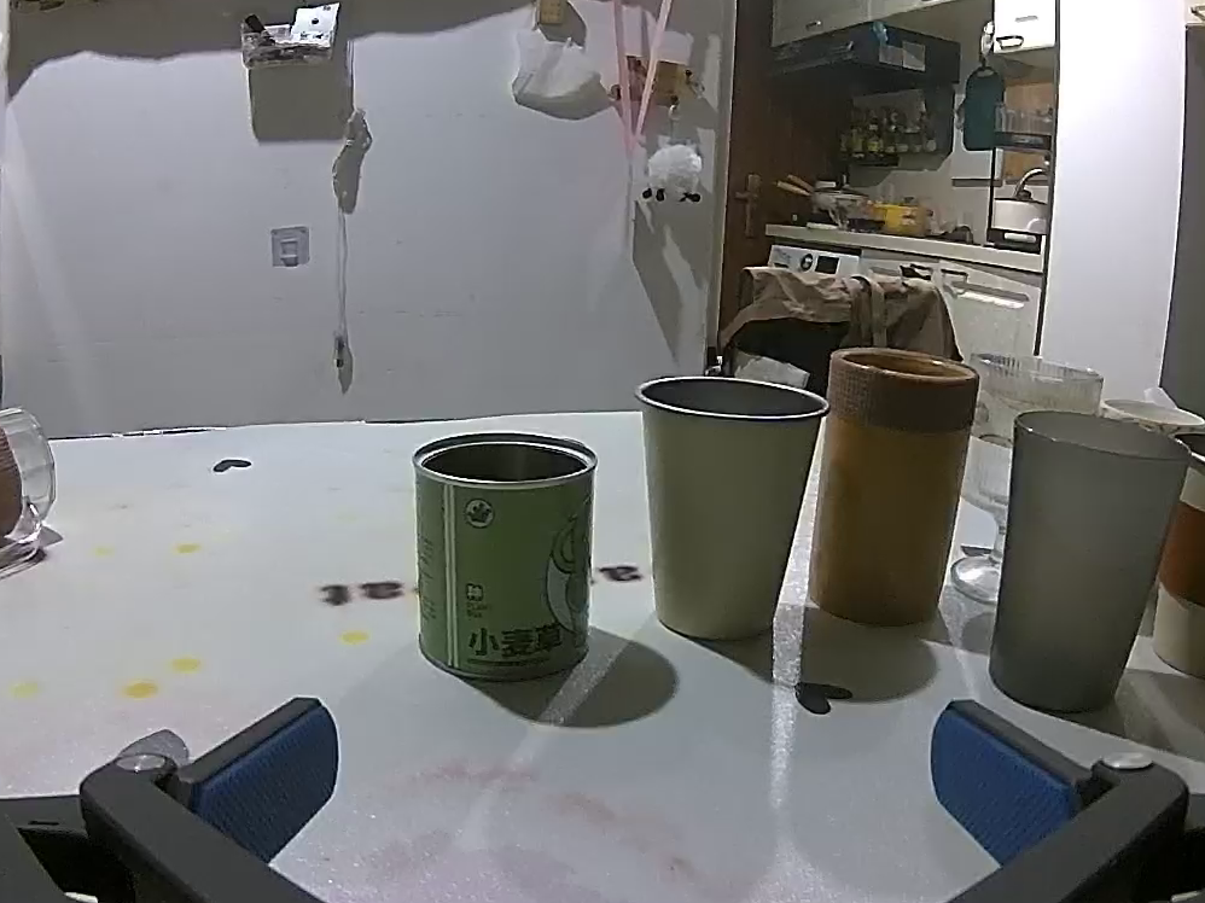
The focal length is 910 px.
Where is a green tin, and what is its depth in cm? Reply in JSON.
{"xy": [499, 501], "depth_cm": 33.8}
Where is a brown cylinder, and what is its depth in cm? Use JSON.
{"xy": [901, 408], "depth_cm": 39.5}
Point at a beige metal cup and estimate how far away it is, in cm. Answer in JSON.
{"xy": [727, 447], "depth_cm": 36.8}
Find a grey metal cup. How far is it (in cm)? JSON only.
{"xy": [1095, 484], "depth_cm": 31.3}
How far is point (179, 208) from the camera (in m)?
1.173
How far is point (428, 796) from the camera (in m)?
0.285
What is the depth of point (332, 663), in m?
0.366
